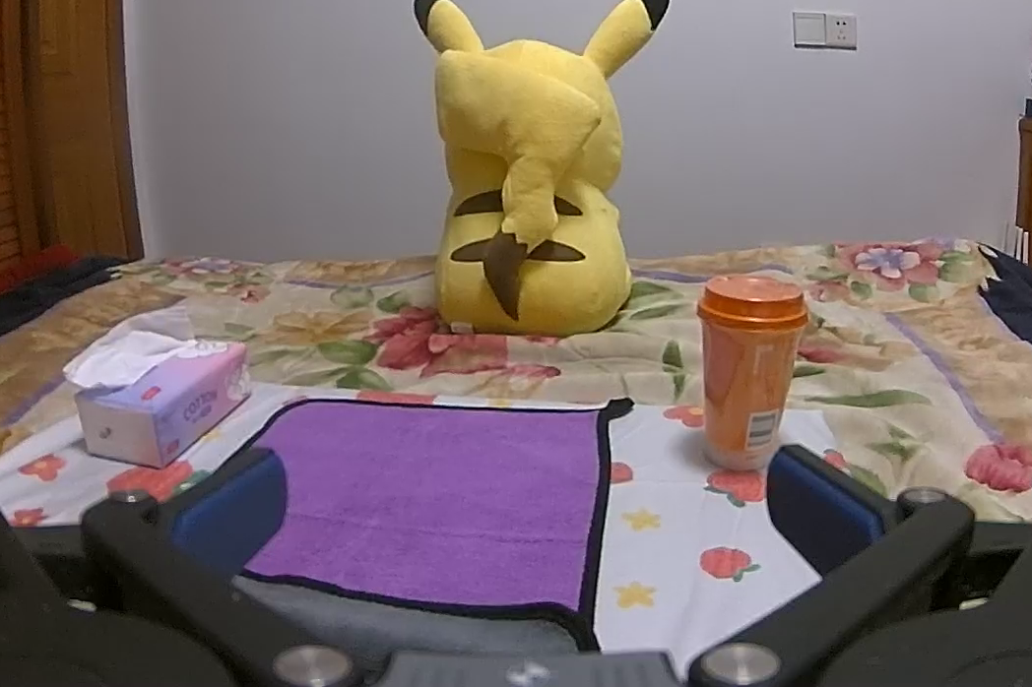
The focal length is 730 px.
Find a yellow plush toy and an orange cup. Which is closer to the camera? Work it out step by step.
Yellow plush toy: pixel (529, 122), depth ≈ 78.8 cm
Orange cup: pixel (753, 317), depth ≈ 48.3 cm
Depths: 48.3 < 78.8
Answer: orange cup
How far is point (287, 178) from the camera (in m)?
1.93
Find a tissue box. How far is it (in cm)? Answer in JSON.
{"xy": [146, 419], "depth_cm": 50.4}
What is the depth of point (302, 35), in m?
1.82
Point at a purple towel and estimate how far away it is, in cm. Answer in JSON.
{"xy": [415, 504], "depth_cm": 47.8}
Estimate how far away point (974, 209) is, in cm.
171.4
